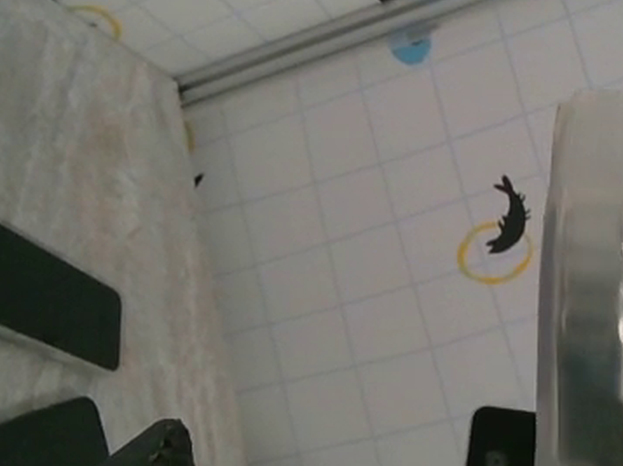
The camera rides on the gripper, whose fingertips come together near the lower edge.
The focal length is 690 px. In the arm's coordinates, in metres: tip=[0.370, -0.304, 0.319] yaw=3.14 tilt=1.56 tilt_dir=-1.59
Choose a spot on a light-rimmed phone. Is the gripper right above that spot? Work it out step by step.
Light-rimmed phone: pixel (32, 290)
Going straight down, the gripper lands: left of the image
Error right in the image: about 0.089 m
Error up in the image: about 0.303 m
Image right, in the arm's axes = (cos(yaw), sin(yaw)) = (cos(3.14), sin(3.14)) = (-1.000, 0.002)
Image up, in the arm's axes = (-sin(yaw), cos(yaw)) = (-0.002, -1.000)
Move = error right * image right + error up * image up = 0.089 * (-1.000, 0.002) + 0.303 * (-0.002, -1.000) = (-0.090, -0.303) m
Goal = tip + move = (0.370, -0.304) + (-0.090, -0.303) = (0.280, -0.607) m
Length of the move = sqrt((-0.090)^2 + (-0.303)^2) = 0.316 m
Lined up (within 0.02 m)? 0.316 >= 0.02, so no
